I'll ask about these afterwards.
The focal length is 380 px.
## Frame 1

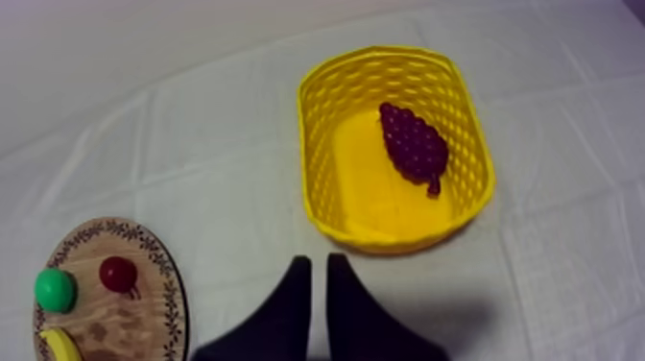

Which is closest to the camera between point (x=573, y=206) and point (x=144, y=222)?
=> Point (x=573, y=206) is nearer.
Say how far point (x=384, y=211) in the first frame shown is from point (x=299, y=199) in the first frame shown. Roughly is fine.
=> Somewhere around 0.10 m.
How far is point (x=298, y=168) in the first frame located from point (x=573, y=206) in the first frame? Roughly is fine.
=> Straight line: 0.35 m.
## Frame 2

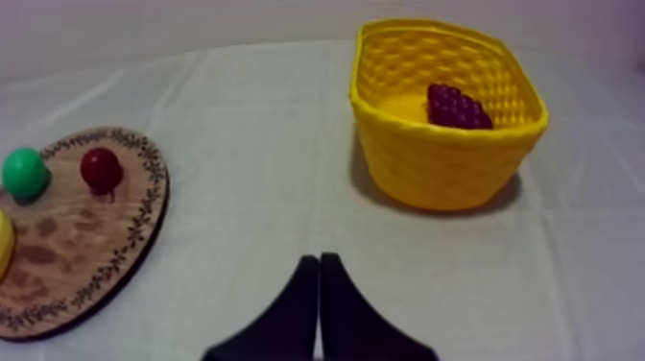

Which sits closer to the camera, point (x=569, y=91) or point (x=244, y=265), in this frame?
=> Closer: point (x=244, y=265)
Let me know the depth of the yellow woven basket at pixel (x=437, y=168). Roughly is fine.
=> 0.29 m from the camera.
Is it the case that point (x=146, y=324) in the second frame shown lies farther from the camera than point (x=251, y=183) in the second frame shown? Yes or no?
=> no
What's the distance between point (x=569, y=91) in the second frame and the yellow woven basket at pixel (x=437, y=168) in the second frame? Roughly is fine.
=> They're about 0.40 m apart.
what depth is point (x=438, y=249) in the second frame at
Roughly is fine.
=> Approximately 0.32 m.
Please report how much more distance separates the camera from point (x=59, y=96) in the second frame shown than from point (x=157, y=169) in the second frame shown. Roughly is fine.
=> Point (x=59, y=96) in the second frame shown is farther by 0.16 m.
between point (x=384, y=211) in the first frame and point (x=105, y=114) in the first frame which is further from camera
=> Point (x=105, y=114) in the first frame, I'd say.
